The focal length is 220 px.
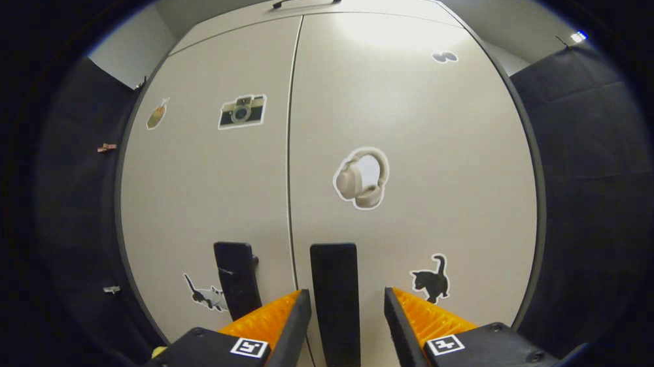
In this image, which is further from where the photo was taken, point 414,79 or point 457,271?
point 414,79

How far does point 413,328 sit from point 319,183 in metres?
0.133

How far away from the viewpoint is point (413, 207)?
0.514ft

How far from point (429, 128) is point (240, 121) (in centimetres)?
17.7

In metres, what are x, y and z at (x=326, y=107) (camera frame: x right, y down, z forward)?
(-0.001, -0.078, 0.178)

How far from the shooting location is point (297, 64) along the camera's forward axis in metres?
0.191

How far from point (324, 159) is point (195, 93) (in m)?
0.202

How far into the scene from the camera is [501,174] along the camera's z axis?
151 millimetres

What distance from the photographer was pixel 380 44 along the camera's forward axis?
18.8cm

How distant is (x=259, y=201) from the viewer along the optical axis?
16.9 centimetres

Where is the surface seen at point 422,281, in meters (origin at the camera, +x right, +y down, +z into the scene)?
(0.079, 0.094, 0.145)

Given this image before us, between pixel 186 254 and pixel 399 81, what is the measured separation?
0.291 metres

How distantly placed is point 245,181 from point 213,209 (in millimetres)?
45

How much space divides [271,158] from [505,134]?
238mm

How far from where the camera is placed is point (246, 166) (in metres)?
0.176

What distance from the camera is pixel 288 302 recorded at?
4.77 inches

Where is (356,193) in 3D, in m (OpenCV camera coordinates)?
(0.023, 0.009, 0.163)

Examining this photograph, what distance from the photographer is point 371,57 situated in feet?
0.606

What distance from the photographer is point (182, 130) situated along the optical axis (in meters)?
0.195

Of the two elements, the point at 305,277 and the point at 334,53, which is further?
the point at 334,53
